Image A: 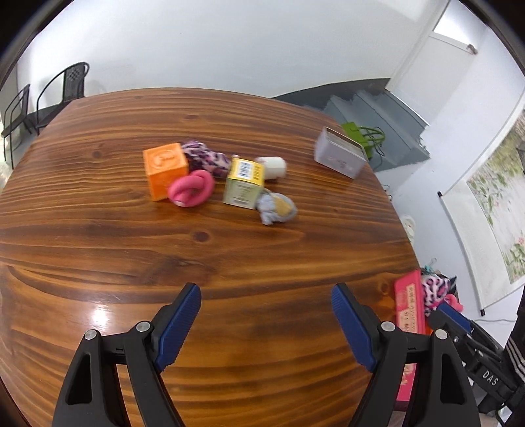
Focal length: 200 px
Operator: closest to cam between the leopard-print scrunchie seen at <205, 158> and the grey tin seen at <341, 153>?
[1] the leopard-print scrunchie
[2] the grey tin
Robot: 1
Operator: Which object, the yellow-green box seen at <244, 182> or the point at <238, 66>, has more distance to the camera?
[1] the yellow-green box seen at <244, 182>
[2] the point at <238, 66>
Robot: 2
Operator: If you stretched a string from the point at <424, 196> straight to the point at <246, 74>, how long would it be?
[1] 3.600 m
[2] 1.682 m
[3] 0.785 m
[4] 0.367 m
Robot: 2
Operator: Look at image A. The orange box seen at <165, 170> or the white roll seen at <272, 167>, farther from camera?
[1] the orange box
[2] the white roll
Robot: 2
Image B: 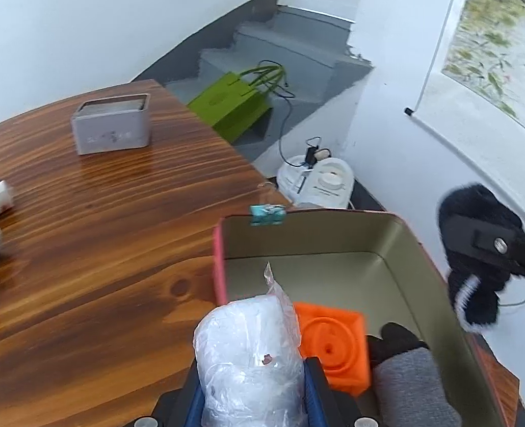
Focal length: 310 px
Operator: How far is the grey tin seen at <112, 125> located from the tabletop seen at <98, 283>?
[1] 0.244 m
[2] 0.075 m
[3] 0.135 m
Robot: 1
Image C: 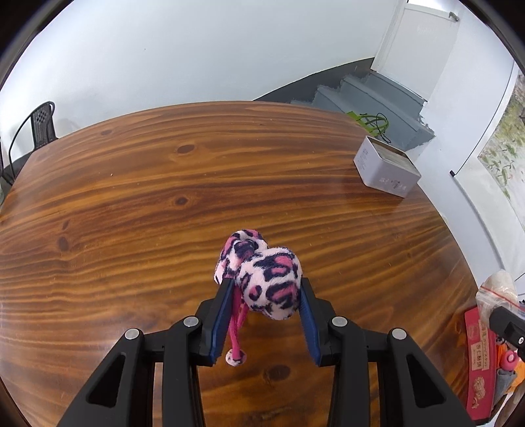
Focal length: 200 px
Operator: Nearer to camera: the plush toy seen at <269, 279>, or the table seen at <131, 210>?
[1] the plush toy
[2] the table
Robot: 1
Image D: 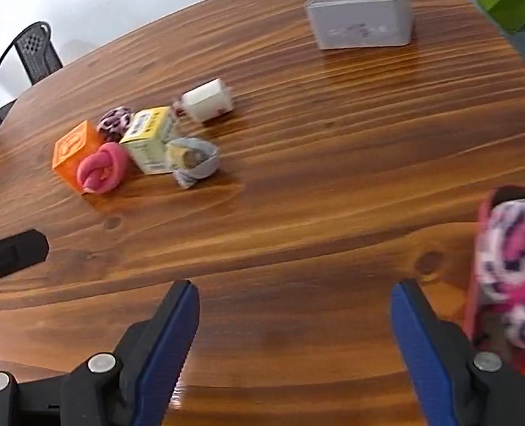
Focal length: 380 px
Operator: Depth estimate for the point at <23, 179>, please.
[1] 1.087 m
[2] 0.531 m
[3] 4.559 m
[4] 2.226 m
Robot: 2
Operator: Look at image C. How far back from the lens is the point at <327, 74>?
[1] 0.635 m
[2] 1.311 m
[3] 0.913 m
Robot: 2
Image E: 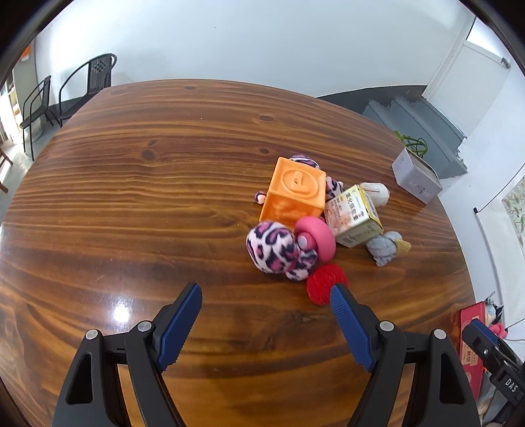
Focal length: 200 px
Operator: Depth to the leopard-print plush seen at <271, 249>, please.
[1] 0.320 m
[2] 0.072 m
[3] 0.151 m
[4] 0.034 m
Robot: 3
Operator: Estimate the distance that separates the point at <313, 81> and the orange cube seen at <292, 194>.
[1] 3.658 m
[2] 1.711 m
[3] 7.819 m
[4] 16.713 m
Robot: 2
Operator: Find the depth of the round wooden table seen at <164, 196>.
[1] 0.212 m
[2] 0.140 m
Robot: 1
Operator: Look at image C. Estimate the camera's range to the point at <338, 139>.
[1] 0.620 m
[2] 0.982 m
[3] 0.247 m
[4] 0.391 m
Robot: 4
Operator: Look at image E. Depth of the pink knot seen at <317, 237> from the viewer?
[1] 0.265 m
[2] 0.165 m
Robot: 2
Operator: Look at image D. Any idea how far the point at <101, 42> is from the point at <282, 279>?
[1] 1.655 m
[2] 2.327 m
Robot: 2
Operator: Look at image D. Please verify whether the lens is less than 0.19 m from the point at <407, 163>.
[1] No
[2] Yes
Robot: 1
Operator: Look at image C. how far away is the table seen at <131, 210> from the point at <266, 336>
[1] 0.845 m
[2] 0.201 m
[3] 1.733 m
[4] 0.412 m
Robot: 2
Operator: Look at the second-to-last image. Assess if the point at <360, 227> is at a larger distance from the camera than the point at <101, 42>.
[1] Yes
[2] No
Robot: 2
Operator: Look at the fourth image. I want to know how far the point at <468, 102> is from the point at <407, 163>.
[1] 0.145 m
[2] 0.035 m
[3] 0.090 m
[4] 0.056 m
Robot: 3
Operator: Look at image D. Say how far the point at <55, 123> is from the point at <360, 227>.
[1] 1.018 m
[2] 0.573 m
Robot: 2
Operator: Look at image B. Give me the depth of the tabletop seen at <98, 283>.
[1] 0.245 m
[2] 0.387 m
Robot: 1
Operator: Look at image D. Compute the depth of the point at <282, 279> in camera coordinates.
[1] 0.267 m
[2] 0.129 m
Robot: 1
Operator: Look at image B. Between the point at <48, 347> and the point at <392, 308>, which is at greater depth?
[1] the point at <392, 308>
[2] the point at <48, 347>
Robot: 1
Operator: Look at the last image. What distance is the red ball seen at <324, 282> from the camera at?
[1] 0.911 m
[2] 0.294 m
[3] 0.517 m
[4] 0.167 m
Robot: 4
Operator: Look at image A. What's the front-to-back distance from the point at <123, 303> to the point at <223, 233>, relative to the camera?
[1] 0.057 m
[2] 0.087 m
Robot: 2
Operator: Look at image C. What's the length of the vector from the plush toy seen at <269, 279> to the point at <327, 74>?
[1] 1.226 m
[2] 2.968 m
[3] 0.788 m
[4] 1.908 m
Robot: 4
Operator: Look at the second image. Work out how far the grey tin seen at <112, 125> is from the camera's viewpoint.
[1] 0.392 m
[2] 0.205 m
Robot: 1
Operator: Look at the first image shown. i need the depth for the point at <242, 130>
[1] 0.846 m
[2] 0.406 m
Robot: 2
